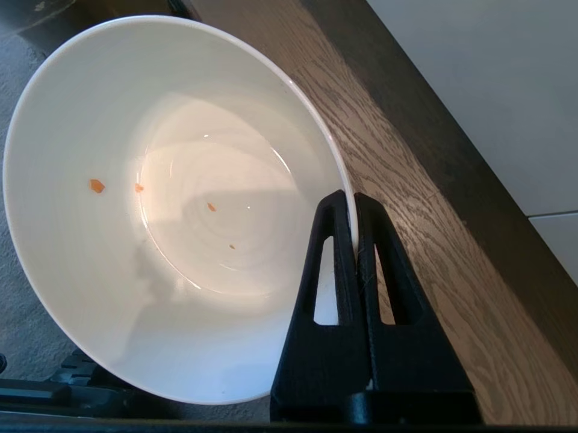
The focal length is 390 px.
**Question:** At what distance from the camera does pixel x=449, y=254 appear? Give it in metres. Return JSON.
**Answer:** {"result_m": 0.621}

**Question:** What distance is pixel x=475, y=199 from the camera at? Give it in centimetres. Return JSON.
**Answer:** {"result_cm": 62.3}

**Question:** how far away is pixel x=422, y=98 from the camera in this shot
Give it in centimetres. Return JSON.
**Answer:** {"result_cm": 64.6}

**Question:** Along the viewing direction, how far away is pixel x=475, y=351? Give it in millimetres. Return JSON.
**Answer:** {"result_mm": 606}

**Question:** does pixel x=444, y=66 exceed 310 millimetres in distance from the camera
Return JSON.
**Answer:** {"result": true}

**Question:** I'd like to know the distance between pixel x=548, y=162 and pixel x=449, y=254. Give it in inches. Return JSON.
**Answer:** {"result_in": 10.0}

